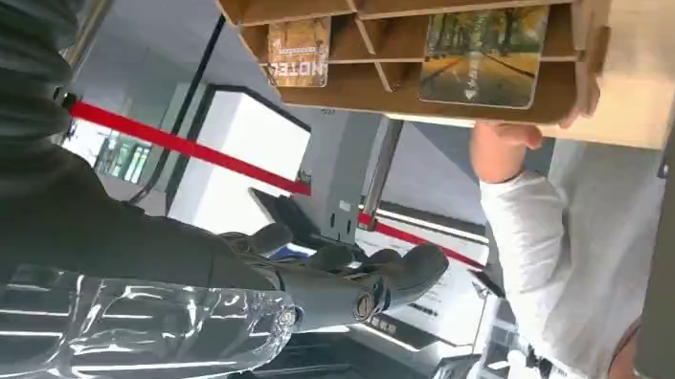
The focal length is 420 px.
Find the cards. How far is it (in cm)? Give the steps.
Location: (484, 69)
Edges: (426, 48), (540, 59)
Span in the image = √((540 - 426)² + (59 - 48)²) = 115 px
Physical span ≈ 5.1 cm
Distance from the camera = focal length × physical span / span in the image = 420 × 5.1 / 115 = 18.6 cm
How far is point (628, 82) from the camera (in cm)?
36.9
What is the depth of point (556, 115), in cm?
18.5
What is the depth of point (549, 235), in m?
0.636
